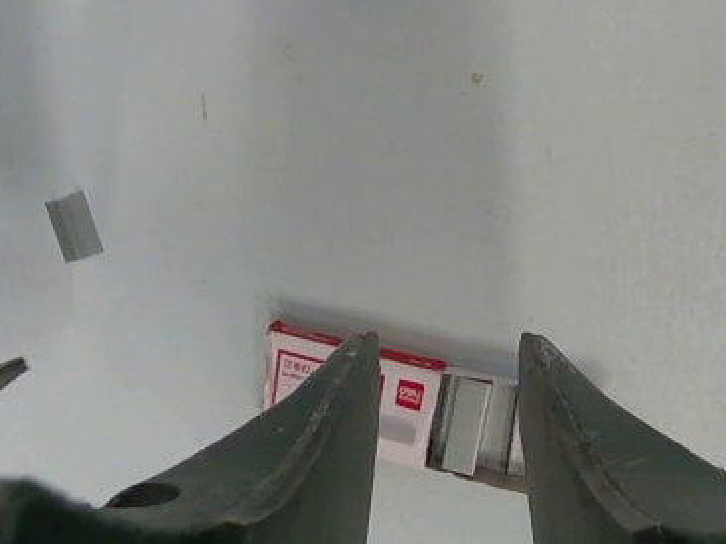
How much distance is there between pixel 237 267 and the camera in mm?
307

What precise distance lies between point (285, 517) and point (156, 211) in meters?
0.259

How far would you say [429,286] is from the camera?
0.282 metres

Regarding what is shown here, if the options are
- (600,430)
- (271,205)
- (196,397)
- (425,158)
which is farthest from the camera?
(196,397)

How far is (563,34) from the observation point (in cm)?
25.0

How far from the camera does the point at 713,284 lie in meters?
0.247

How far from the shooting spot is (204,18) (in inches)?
11.61

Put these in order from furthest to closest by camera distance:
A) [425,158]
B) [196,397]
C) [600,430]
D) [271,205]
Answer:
[196,397] → [271,205] → [425,158] → [600,430]

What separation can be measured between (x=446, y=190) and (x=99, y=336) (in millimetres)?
161

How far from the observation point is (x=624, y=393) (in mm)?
264

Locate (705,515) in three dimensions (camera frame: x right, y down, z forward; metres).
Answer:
(0.030, 0.022, 0.065)

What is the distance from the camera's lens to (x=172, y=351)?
12.74 inches

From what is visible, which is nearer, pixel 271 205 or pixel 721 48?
pixel 721 48

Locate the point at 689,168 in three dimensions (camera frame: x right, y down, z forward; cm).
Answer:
(10.7, -3.4, 24.3)

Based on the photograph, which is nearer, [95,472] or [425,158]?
[425,158]

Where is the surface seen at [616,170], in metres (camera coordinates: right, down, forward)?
(0.085, -0.034, 0.252)

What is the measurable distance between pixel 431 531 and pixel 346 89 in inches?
6.70

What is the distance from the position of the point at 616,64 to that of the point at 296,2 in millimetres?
116

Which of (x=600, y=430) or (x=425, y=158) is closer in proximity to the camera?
(x=600, y=430)

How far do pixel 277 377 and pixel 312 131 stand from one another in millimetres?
93

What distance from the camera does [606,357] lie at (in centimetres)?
26.4

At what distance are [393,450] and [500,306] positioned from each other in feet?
0.218

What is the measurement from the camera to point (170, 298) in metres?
0.320
